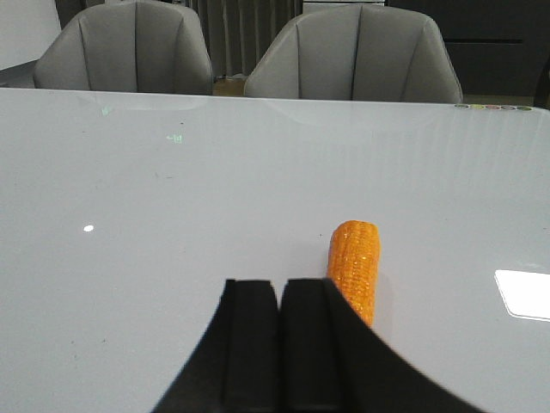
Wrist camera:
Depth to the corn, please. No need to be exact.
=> about 34 cm
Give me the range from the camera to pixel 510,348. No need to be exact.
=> about 31 cm
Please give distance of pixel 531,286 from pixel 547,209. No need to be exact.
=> about 16 cm
